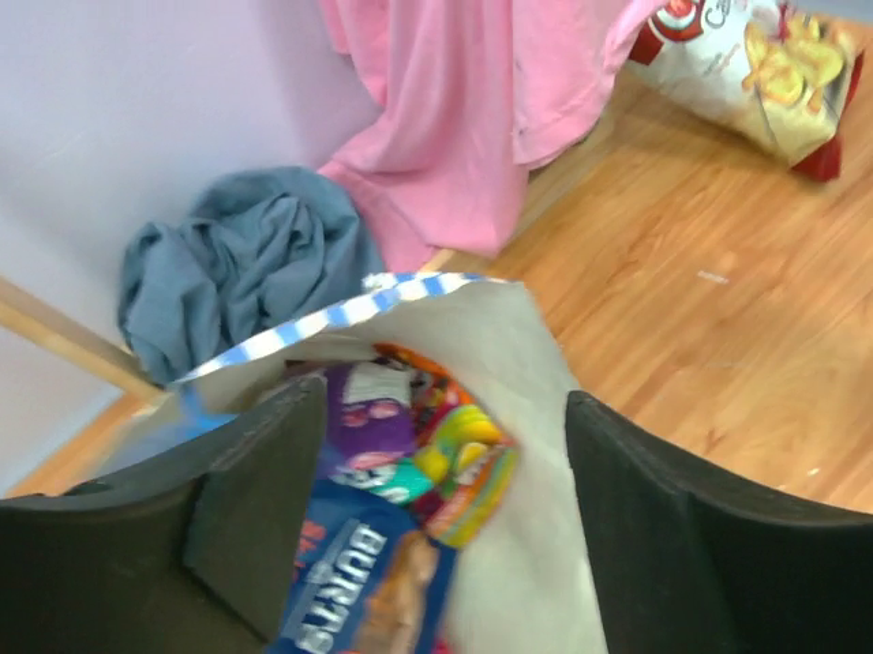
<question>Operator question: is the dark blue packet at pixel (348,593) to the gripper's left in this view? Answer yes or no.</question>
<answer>Yes</answer>
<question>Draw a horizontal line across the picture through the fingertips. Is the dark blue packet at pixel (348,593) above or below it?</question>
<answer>The dark blue packet at pixel (348,593) appears below the fingertips in the picture.</answer>
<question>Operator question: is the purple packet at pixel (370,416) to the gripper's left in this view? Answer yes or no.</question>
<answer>Yes</answer>
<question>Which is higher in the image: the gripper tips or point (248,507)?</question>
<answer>In the image, the gripper tips appear higher than point (248,507).</answer>
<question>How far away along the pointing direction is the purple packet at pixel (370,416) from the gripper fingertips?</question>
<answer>0.100 m along the approach axis.</answer>
